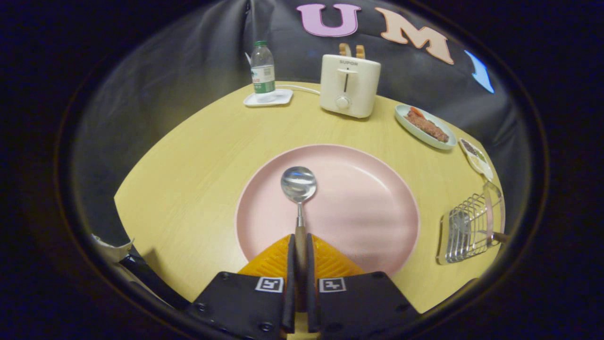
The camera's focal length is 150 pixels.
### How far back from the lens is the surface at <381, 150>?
25.6 cm.

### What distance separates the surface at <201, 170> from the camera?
22.7 cm.

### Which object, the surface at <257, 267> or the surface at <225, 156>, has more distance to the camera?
The surface at <225, 156>.

